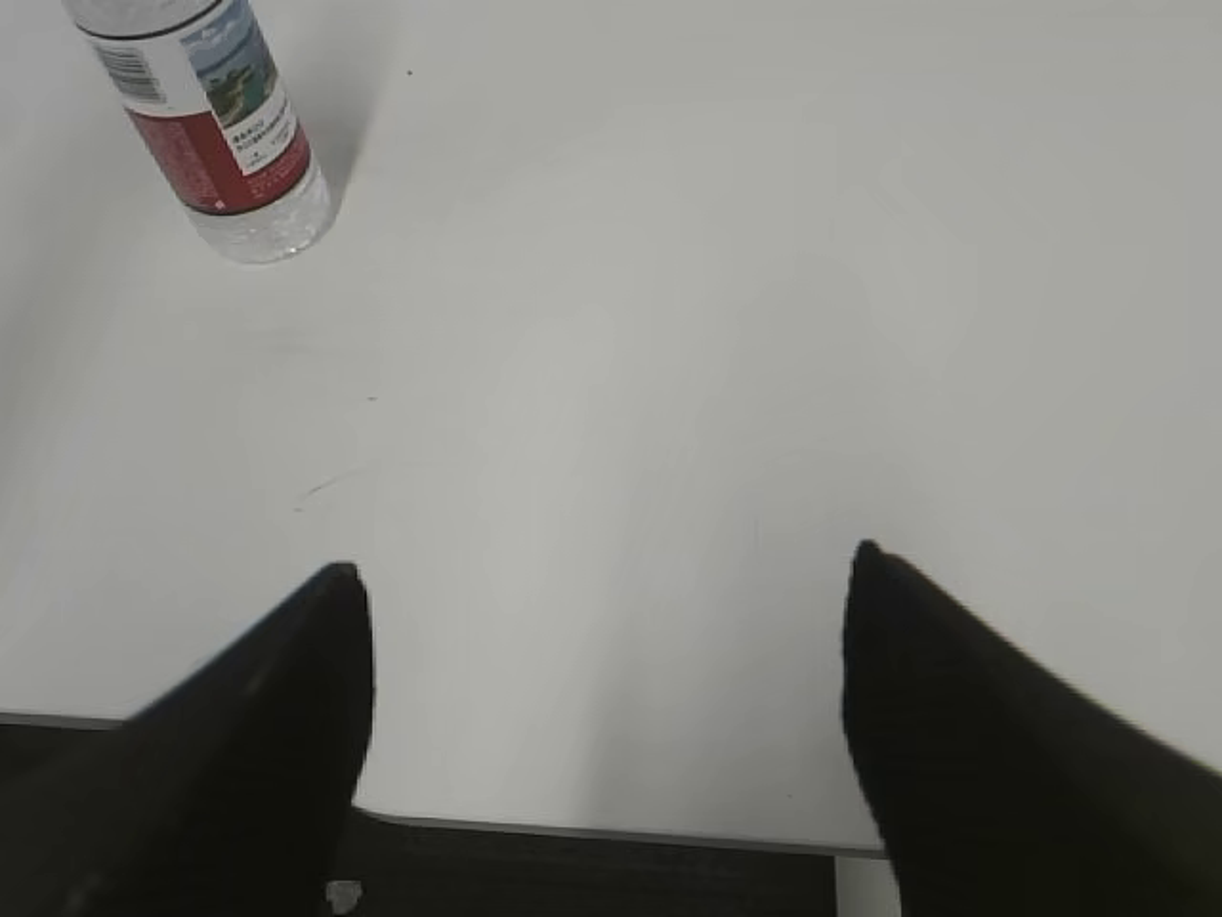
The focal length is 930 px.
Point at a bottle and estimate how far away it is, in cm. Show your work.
Pixel: (188, 65)
Edges: (147, 146), (275, 71)
Size in pixels = sqrt((275 - 147)**2 + (146 - 71)**2) = 148 px
Actual size ~ 6.1 cm
Distance from the camera = focal length * actual size / size in pixels = 930 * 6.1 / 148 = 38.3 cm
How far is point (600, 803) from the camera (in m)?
0.310
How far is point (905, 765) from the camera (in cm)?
10.0
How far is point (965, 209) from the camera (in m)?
0.448
